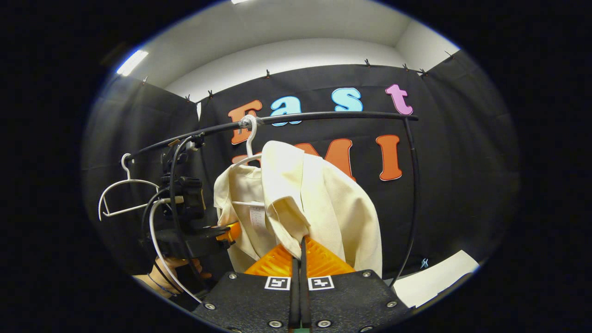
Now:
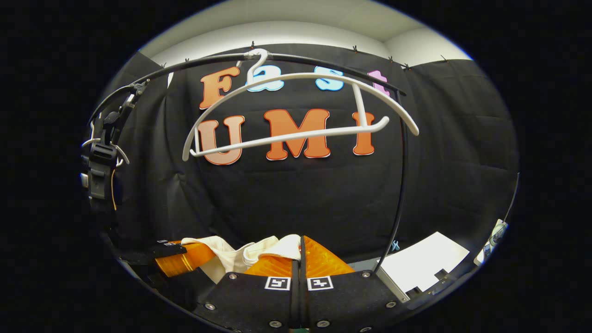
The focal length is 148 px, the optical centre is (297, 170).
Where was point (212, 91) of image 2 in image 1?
hidden
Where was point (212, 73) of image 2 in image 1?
[237, 108]
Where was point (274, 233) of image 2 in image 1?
hidden
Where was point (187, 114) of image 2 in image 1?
[221, 148]
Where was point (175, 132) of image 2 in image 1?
[212, 165]
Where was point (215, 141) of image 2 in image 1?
hidden
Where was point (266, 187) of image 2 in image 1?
hidden
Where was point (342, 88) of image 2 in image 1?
[362, 112]
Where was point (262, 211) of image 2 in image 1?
hidden
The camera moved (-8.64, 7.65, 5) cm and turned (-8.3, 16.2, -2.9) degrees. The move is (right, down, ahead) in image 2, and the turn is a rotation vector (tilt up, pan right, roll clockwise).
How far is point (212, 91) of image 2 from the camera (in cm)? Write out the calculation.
In image 1: hidden, so can't triangulate
Estimated depth ~ 73.2 cm
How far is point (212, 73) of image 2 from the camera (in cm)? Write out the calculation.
In image 1: (237, 108)
Lens distortion: too large to triangulate
Estimated depth ~ 70.3 cm
